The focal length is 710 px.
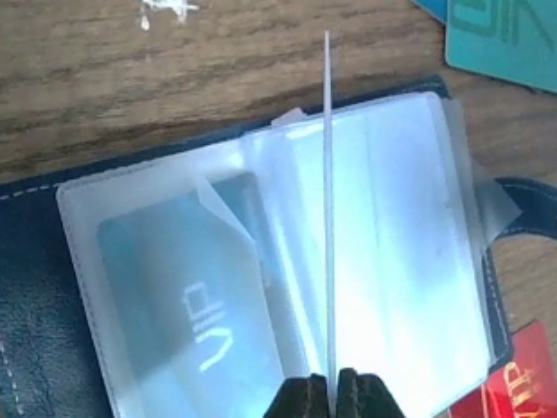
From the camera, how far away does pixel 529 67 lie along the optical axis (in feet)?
0.851

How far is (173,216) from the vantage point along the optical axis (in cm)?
16.9

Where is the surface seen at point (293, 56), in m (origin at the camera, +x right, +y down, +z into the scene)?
(0.005, -0.046, 0.210)

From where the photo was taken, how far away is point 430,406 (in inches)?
8.50

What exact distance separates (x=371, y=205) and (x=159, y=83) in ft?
0.225

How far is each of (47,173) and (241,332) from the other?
62mm

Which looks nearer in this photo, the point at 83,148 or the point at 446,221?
the point at 83,148

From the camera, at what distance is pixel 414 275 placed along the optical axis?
0.698 feet

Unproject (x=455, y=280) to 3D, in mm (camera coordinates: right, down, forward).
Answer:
(57, 23, 223)

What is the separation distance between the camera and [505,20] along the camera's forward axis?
253 millimetres

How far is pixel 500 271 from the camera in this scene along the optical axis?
0.826 ft

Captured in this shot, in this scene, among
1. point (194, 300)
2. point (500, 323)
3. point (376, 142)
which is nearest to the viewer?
point (194, 300)

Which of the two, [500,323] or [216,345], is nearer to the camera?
[216,345]

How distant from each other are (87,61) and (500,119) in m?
0.150

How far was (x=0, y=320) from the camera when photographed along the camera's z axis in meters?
0.163

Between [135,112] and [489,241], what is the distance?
130mm

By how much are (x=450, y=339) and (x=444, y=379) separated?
1.2 cm

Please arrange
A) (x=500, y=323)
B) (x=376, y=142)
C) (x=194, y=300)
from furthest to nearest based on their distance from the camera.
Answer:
(x=500, y=323) > (x=376, y=142) > (x=194, y=300)

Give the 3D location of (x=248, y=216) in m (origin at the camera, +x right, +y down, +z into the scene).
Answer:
(-0.008, 0.002, 0.187)

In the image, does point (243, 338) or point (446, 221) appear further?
point (446, 221)

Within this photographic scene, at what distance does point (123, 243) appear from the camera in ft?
0.519

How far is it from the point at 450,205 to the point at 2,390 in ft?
0.447

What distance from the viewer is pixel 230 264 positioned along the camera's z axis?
0.595 feet
